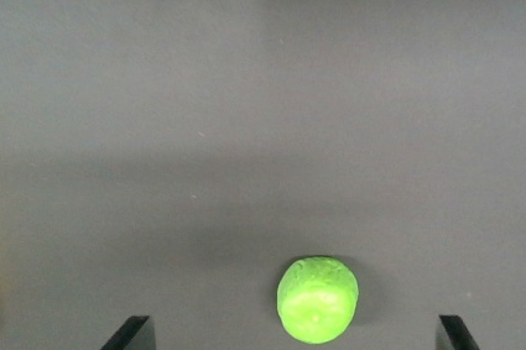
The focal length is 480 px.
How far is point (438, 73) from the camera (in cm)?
43.7
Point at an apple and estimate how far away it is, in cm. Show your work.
Location: (318, 298)
Endpoints: (317, 256), (317, 344)
Apparent size = 344 − 256 = 88 px
True size ≈ 8.0 cm
Distance = focal length × true size / apparent size = 480 × 8.0 / 88 = 43.6 cm
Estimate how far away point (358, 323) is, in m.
0.498
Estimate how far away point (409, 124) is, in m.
0.449
